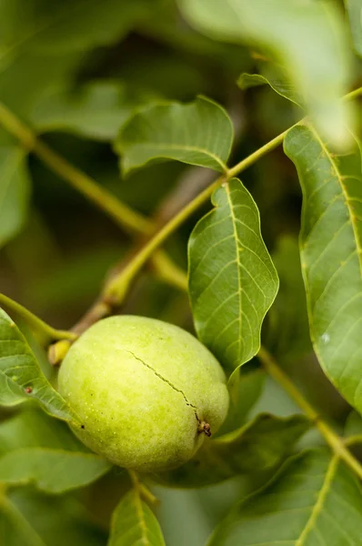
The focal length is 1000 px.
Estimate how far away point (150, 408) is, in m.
0.277
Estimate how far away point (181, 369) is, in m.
0.284
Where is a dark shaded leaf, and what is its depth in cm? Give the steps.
Position in the image: (239, 451)
Endpoints: (161, 482), (308, 422)
Apparent span = sqrt((308 - 161)^2 + (482 - 422)^2) = 159 px
True span ≈ 5.0 cm
Distance from the camera = focal length * true span / apparent span = 1000 * 5.0 / 159 = 31.4 cm
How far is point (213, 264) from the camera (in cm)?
29.8
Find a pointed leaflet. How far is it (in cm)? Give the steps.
Position in the image: (230, 277)
Endpoints: (230, 182), (230, 371)
Apparent span = 371 - 182 = 189 px
True span ≈ 5.6 cm
Distance from the camera = focal length * true span / apparent span = 1000 * 5.6 / 189 = 29.6 cm
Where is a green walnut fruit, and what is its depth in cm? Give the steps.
Position in the image: (144, 392)
Endpoints: (67, 354), (216, 429)
Apparent span = sqrt((216 - 67)^2 + (429 - 354)^2) = 167 px
True span ≈ 4.7 cm
Distance from the camera = focal length * true span / apparent span = 1000 * 4.7 / 167 = 28.1 cm
